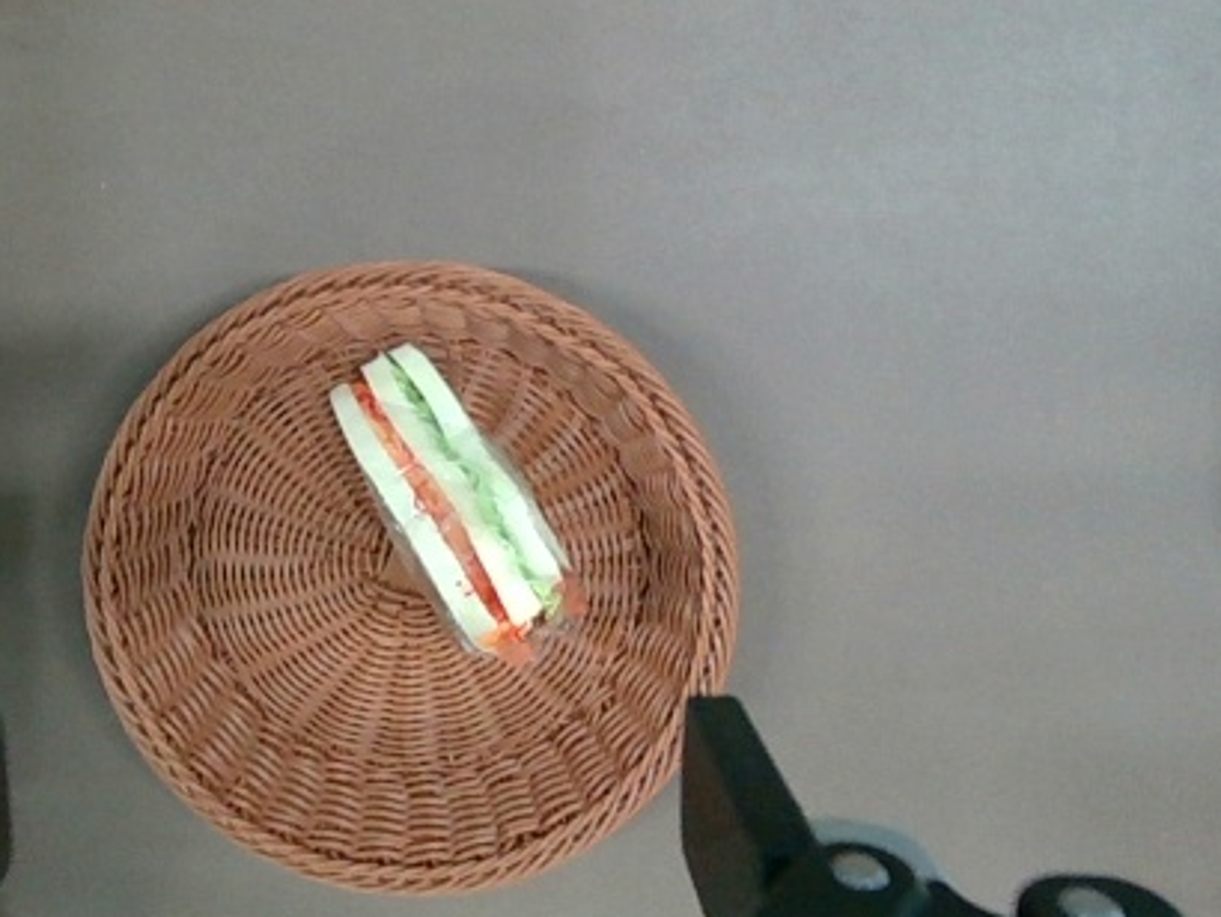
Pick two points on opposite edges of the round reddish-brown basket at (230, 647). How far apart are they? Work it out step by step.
Physical span ≈ 29.1 cm
Edges: (263, 851), (557, 300)
Span in pixels = √((557 - 263)² + (851 - 300)²) = 625 px
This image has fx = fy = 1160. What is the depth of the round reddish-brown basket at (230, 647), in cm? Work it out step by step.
Depth = focal length × physical span / span in pixels = 1160 × 29.1 / 625 = 54.0 cm
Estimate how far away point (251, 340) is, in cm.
51.0
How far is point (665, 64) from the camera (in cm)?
53.9
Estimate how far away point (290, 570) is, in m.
0.56
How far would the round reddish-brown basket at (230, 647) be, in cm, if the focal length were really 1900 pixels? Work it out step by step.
Depth = focal length × physical span / span in pixels = 1900 × 29.1 / 625 = 88.5 cm
